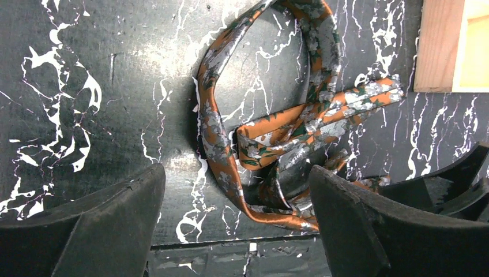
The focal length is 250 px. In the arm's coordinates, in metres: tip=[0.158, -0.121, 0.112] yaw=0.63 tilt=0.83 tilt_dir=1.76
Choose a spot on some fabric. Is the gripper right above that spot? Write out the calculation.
Fabric: at (279, 130)
Going straight down, the gripper lands at: (193, 144)
Gap right in the image ≈ 0.090 m
Gap up in the image ≈ 0.011 m
Image right, in the arm's axes = (cos(yaw), sin(yaw)) = (cos(0.63), sin(0.63)) = (0.808, 0.589)
Image up, in the arm's axes = (-sin(yaw), cos(yaw)) = (-0.589, 0.808)
Move = gap right · image right + gap up · image up = 0.090 · (0.808, 0.589) + 0.011 · (-0.589, 0.808) = (0.066, 0.062) m
Goal = tip + move = (0.158, -0.121) + (0.066, 0.062) = (0.224, -0.059) m
Distance to move = √(0.066² + 0.062²) = 0.091 m
Lined up (within 0.02 m)? 0.091 ≥ 0.02, so no
